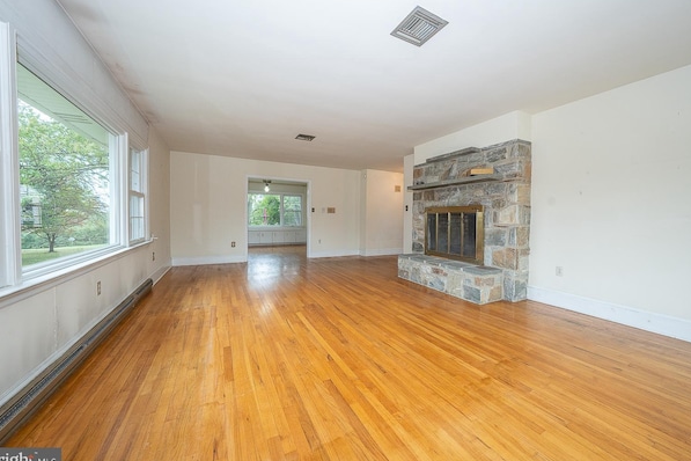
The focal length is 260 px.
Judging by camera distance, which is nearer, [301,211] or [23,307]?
[23,307]

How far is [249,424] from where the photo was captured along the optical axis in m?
1.40

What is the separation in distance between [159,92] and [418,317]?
382 cm

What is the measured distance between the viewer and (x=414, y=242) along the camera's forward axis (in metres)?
5.02

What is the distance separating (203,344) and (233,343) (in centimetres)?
24

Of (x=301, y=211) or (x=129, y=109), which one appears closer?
(x=129, y=109)

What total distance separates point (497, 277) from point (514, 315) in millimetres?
578

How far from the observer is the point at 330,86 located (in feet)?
8.95

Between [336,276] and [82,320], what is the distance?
3.37 m

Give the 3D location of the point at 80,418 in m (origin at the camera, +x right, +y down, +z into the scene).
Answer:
(-1.39, 0.99, 1.43)

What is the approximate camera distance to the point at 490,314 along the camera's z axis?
117 inches

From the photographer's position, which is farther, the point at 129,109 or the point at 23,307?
the point at 129,109

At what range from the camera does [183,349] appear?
86.1 inches

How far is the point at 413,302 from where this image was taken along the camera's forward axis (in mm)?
3368

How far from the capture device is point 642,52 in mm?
2078

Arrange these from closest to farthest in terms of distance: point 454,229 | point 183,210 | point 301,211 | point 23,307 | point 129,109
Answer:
1. point 23,307
2. point 129,109
3. point 454,229
4. point 183,210
5. point 301,211

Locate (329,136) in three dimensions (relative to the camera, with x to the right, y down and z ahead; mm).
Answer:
(-264, -1594, 4397)

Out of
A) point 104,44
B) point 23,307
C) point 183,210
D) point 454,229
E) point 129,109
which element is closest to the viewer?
point 23,307

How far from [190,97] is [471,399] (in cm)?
393

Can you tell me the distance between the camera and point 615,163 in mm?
2731

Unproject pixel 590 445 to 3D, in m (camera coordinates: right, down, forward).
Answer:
(1.18, 1.03, 1.25)

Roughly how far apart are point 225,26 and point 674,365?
4.17 m

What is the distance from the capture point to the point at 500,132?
11.5ft
